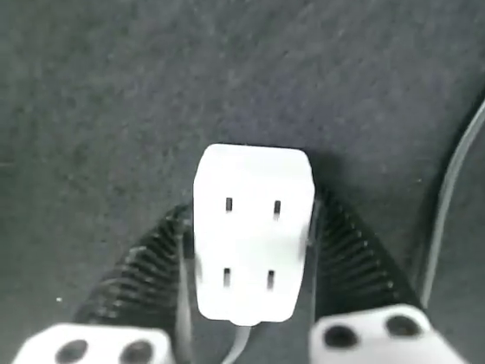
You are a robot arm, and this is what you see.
Determine whether the plug at (x=253, y=192) is wider than 5 centimeters.
no
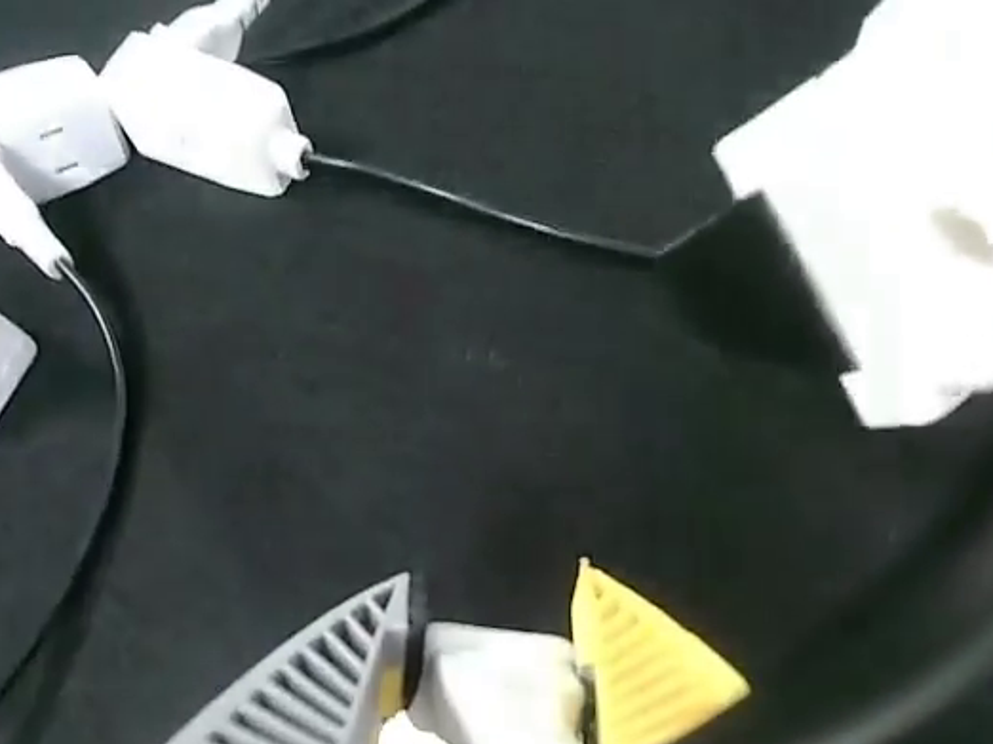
Determine whether the white plug at (x=202, y=115) is wider than 6.9 centimeters.
no
